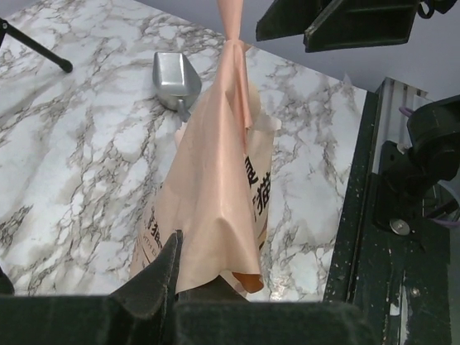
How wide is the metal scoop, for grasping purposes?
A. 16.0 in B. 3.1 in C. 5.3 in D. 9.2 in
B
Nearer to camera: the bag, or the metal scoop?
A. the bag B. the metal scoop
A
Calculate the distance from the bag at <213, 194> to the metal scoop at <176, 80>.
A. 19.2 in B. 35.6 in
A
